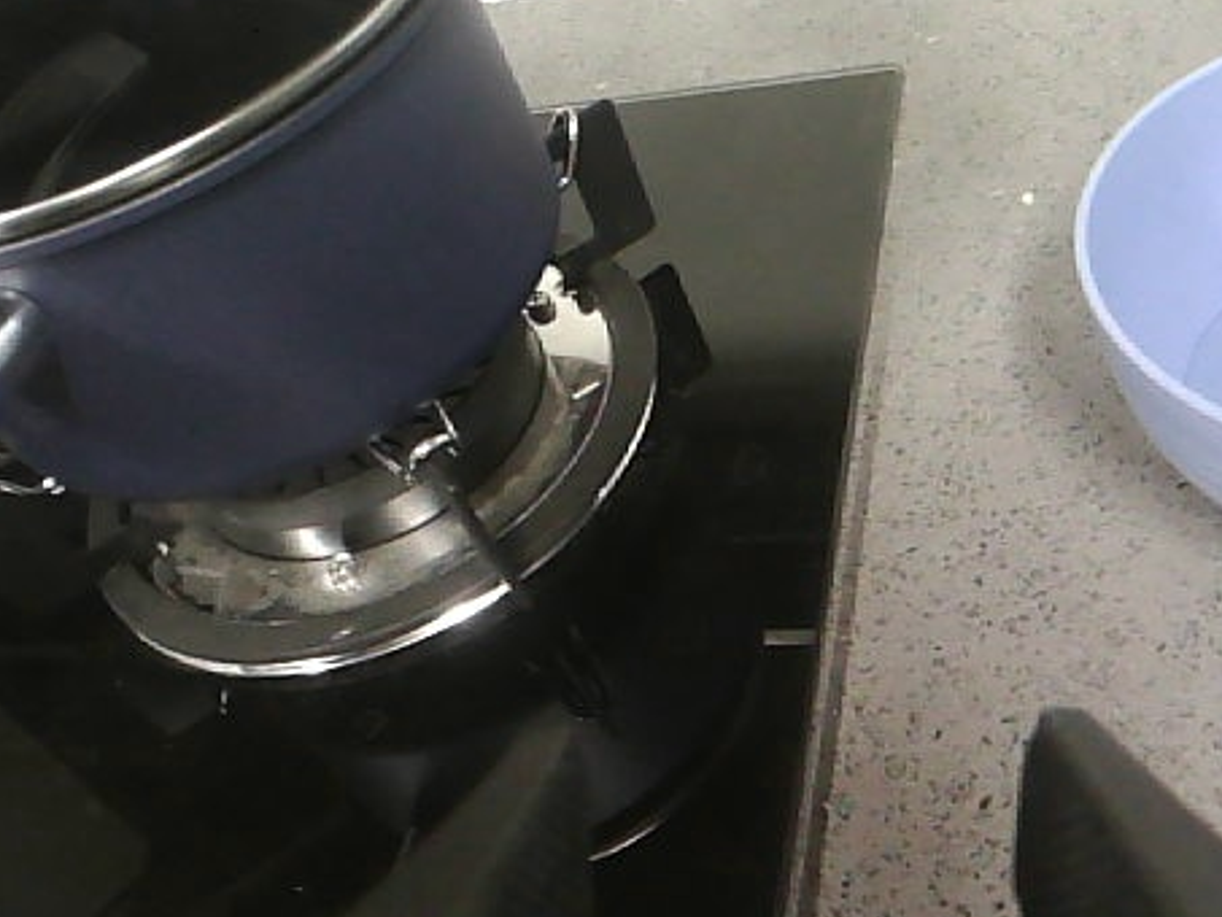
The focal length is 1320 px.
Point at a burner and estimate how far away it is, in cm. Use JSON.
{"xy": [370, 554], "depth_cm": 36.5}
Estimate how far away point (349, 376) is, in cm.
30.3
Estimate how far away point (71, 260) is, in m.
0.262
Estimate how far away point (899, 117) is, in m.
0.476
